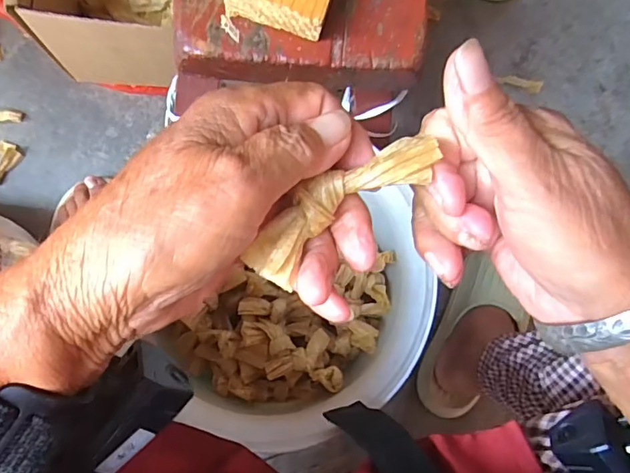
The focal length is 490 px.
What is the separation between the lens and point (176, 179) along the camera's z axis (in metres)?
0.15

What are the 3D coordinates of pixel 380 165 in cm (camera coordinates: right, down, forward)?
(2.5, -2.7, 18.8)

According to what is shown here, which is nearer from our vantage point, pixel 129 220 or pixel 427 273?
pixel 129 220

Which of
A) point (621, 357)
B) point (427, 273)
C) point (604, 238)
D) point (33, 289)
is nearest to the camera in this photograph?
point (33, 289)

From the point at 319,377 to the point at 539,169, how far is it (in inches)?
11.87

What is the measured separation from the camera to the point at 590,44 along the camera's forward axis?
28.15 inches

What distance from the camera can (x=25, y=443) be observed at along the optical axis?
0.15 meters

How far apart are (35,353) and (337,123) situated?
0.415 ft

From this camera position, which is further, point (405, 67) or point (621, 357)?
point (405, 67)

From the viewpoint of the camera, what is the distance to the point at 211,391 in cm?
46.1

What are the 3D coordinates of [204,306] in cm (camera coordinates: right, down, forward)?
(-10.4, 6.6, 45.9)

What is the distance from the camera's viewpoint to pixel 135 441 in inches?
8.14

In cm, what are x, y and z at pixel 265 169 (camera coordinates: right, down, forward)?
(-1.6, -2.2, 15.7)

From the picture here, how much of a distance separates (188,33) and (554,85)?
64.6 centimetres

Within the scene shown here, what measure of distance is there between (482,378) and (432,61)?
1.467 ft

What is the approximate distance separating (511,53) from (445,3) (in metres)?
0.12

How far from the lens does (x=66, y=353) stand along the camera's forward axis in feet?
0.51

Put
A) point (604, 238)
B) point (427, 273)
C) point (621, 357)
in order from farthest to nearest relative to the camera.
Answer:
point (427, 273), point (621, 357), point (604, 238)

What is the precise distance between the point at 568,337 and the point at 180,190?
154 millimetres

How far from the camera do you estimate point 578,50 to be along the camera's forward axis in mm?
713

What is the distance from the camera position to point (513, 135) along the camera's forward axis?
0.17 metres

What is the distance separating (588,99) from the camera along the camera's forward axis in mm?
706
